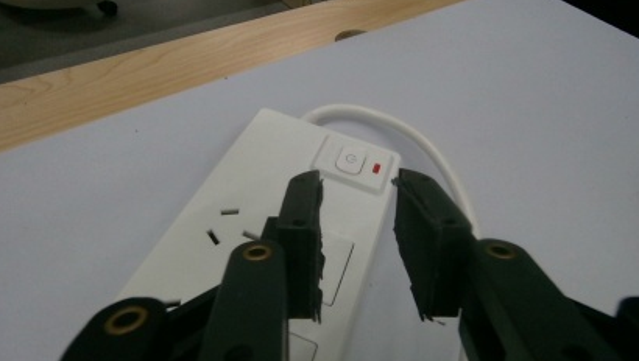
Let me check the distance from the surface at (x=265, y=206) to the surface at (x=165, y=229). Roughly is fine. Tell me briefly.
I'd say 6cm.
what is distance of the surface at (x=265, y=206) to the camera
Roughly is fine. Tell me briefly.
It's about 16cm away.
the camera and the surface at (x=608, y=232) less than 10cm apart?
No
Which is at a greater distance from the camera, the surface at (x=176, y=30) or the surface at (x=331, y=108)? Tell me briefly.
The more distant is the surface at (x=176, y=30).
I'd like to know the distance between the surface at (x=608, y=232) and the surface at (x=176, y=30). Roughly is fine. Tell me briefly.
The distance is about 157cm.
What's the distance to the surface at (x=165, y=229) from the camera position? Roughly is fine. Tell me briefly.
The surface at (x=165, y=229) sits about 17cm away.
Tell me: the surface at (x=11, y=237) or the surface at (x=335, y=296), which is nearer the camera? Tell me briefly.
That's the surface at (x=335, y=296).
